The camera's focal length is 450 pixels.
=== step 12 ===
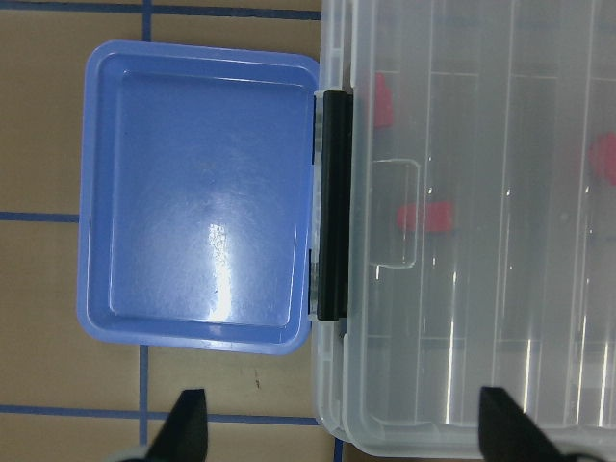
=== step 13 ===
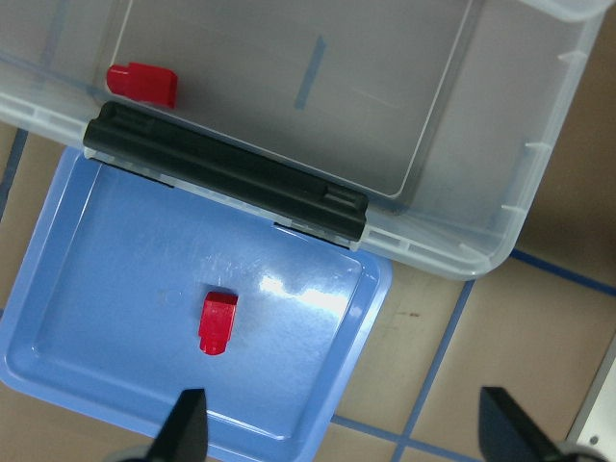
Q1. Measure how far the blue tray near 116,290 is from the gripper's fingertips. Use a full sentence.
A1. Distance from the claw tips to the blue tray near 116,290 is estimated at 35.4 centimetres.

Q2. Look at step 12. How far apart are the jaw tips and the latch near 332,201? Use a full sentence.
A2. The gap from the gripper tips to the latch near 332,201 is around 19.6 centimetres.

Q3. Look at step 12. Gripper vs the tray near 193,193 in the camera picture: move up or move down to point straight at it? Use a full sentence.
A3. To point right at the tray near 193,193, the image-frame shift for the gripper is up.

